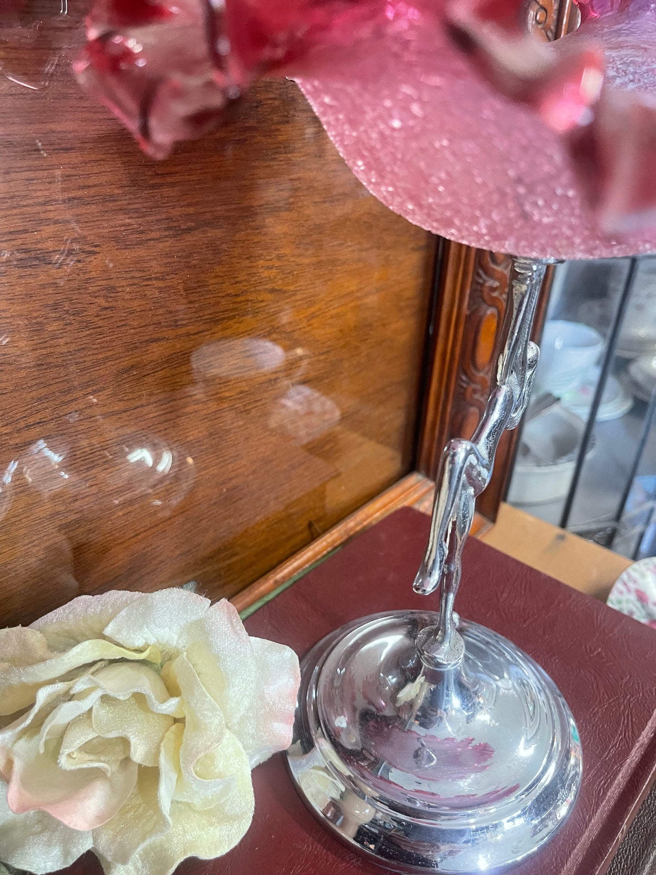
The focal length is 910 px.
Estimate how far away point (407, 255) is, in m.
0.499
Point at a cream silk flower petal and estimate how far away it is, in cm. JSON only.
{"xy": [198, 738], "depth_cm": 32.0}
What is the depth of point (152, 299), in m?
0.367
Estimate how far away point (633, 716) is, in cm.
41.2
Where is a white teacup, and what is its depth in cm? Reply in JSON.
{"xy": [566, 355], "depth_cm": 80.1}
